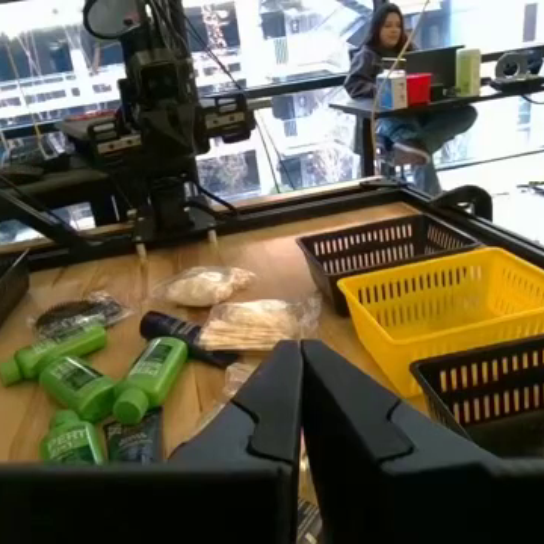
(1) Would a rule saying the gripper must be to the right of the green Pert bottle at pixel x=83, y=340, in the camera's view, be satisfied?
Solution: Yes.
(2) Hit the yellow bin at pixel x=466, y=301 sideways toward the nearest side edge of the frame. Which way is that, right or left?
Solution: Right.
